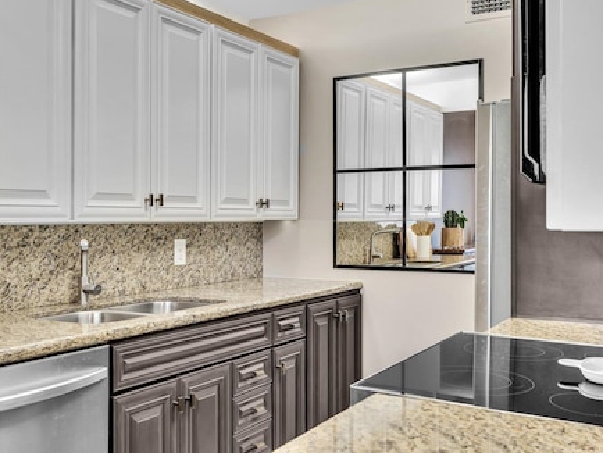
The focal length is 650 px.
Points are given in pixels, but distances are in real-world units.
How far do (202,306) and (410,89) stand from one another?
1.76 m

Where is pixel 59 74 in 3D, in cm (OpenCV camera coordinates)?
(-88, -55, 234)

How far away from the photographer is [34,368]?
1837 millimetres

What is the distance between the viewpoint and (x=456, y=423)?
3.77 ft

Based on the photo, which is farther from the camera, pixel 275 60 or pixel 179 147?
pixel 275 60

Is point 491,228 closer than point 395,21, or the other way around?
point 491,228

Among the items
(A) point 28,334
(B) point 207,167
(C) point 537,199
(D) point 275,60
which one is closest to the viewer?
(A) point 28,334

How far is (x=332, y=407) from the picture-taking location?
137 inches

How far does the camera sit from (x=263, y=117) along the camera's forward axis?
355cm

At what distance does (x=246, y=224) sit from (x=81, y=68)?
1.73 metres

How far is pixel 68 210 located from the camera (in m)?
2.38

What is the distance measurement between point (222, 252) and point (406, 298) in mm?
1075

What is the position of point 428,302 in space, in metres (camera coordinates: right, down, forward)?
(0.70, 0.42, 3.59)

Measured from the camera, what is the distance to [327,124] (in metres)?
3.88

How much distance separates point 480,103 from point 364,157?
2.93 ft

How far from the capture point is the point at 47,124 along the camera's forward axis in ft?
7.53

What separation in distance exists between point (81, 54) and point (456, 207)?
207 cm

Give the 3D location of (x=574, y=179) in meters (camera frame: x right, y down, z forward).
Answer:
(0.20, -0.03, 0.49)

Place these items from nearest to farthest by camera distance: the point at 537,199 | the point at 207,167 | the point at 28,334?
1. the point at 28,334
2. the point at 537,199
3. the point at 207,167

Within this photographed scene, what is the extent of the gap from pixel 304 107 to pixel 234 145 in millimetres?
801

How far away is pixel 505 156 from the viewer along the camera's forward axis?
2955 mm

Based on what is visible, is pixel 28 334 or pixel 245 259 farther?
pixel 245 259

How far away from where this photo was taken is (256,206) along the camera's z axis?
3510 mm
